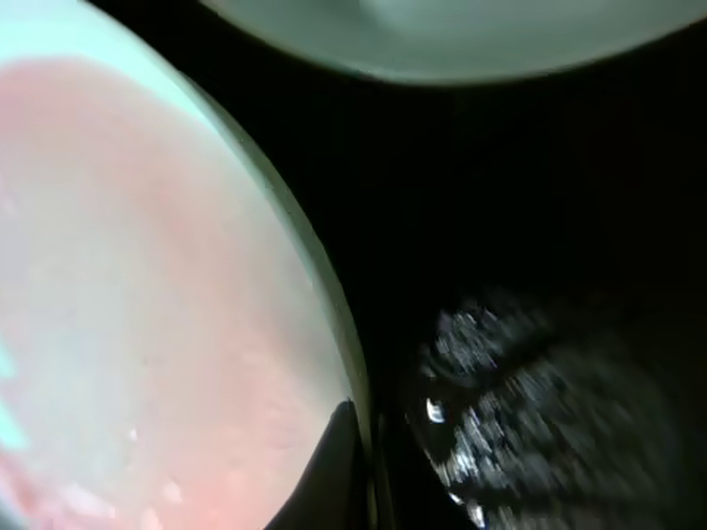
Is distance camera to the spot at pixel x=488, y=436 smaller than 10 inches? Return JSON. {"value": true}
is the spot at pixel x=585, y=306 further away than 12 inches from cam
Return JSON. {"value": false}
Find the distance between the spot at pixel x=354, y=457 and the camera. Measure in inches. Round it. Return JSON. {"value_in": 3}
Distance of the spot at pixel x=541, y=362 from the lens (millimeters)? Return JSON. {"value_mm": 125}
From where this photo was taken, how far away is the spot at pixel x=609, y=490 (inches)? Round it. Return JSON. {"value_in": 5}
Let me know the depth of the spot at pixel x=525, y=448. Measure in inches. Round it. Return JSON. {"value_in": 5}
